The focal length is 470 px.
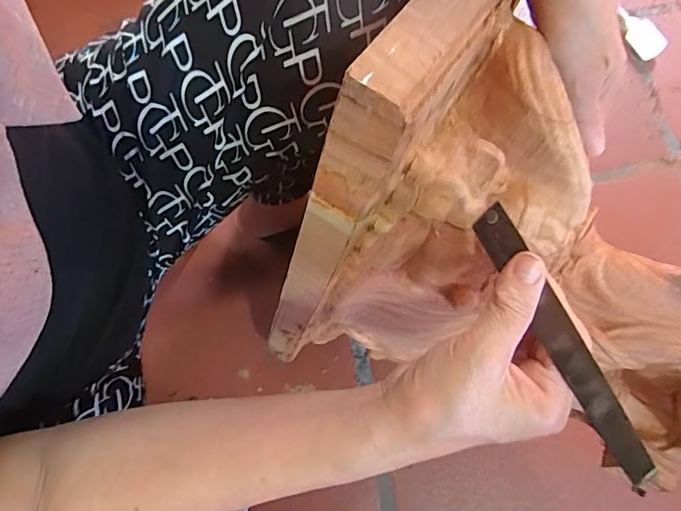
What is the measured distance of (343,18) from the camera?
27.9cm

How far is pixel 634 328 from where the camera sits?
1.063 ft

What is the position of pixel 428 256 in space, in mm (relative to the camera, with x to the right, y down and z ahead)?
(58, 1, 316)

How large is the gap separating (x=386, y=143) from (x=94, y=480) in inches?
8.95

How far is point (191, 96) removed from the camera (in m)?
0.33

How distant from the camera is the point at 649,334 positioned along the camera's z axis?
32.1cm

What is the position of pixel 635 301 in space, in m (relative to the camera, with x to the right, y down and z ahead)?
(0.199, 0.031, 0.320)

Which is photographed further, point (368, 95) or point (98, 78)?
point (98, 78)

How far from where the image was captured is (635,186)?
693 millimetres

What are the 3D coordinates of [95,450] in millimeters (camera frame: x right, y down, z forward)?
(-134, 106, 258)

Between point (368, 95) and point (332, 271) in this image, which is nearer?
point (368, 95)

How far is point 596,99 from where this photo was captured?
283 mm

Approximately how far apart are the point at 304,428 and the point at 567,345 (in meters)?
0.14

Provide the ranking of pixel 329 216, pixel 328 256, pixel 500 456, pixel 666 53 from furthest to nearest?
pixel 666 53 → pixel 500 456 → pixel 328 256 → pixel 329 216

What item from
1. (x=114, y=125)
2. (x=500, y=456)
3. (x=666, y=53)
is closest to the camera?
(x=114, y=125)

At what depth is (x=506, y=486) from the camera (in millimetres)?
596

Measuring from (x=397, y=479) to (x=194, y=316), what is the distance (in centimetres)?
32.9

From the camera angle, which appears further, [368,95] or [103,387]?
[103,387]

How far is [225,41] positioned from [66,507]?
0.28 meters

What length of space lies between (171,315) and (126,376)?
0.22m

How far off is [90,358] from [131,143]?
16.1cm

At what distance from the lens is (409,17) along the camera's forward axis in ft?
0.75

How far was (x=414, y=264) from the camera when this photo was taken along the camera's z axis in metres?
0.33
